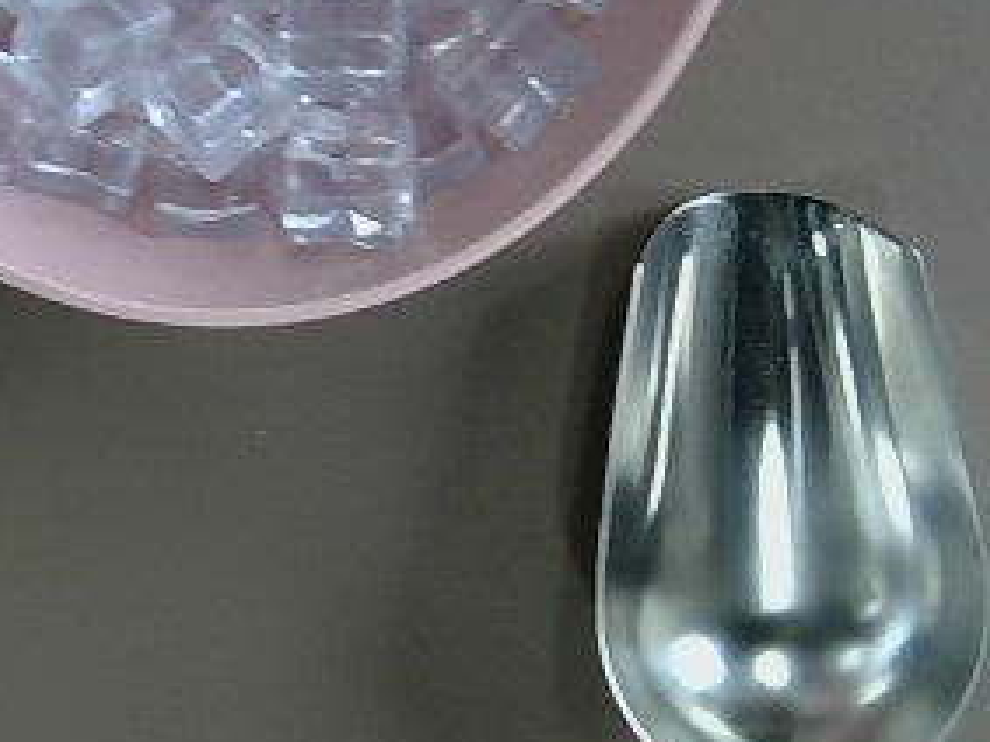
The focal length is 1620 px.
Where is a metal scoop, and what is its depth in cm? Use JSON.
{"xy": [792, 586], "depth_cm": 40.8}
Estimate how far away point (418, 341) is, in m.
0.408
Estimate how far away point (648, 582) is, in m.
0.399
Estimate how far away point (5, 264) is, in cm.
29.9
